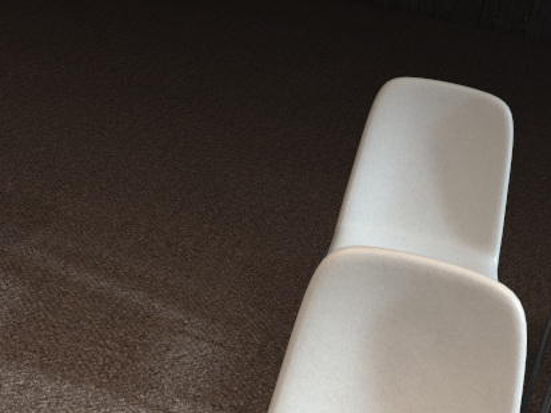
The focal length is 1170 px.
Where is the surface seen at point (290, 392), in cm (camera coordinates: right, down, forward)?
(2, 32, 210)

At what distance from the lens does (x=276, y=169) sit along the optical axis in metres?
4.86

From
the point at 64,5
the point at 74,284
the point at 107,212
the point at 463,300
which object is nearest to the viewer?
the point at 463,300

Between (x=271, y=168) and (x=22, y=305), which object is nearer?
(x=22, y=305)

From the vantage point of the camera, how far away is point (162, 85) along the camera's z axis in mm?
5642

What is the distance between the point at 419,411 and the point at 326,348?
0.63 ft

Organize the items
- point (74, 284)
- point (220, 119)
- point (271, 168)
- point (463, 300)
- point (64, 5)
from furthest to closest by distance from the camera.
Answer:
point (64, 5), point (220, 119), point (271, 168), point (74, 284), point (463, 300)

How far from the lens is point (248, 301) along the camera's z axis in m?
3.75

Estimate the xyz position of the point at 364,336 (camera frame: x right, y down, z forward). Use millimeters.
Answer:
(154, 221, 2094)

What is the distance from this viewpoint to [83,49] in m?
5.98

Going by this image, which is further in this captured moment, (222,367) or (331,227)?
(331,227)

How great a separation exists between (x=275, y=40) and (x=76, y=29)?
120 centimetres

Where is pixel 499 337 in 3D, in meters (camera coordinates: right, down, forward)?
(0.37, 0.21, 2.02)

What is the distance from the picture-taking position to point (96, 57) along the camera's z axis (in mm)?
5890

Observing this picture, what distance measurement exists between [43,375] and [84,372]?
0.37 feet

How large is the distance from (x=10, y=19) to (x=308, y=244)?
283 cm

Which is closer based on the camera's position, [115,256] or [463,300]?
[463,300]

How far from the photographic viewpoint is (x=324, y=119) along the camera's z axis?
5596mm

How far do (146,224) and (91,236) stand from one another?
237 mm

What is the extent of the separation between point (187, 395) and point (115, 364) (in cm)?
23

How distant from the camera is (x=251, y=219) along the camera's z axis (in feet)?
14.3

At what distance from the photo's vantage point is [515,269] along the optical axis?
435 cm

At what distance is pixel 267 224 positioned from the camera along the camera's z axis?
14.2 ft
